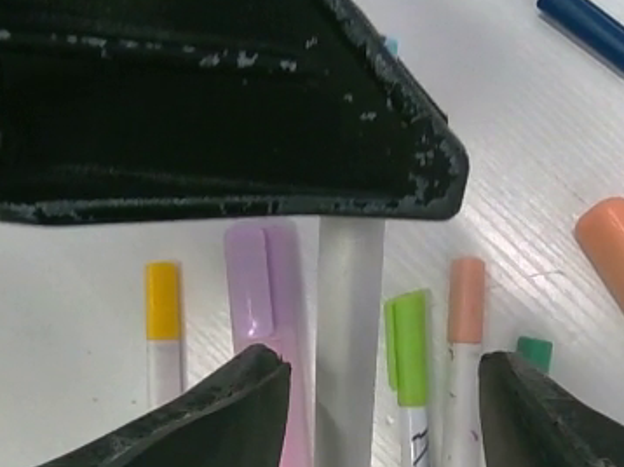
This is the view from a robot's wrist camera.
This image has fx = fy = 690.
If the arm carries something sideways from the lime-capped pen at [410, 457] to the lilac highlighter at [250, 284], which direction does it move across the picture, right or left?
Answer:
left
Sweeping the salmon-capped pen at [462, 424] farther from the lilac highlighter at [250, 284]: fingers go on which side of the salmon-capped pen at [462, 424], left or right, in the camera view?
Answer:
left
Approaching the yellow-capped pen at [162, 328] to sweep it apart from the salmon-capped pen at [462, 424]: come at it from the left or right, in camera terms?
Answer:
right
If the image centre were the origin and the x-axis pointed left, would the lime-capped pen at [410, 457]'s x value be positive or negative?
Answer:
negative
Suppose you stand behind the camera facing the same way. Which shoulder, left or right, is the yellow-capped pen at [162, 328] closer to?
Answer:
left
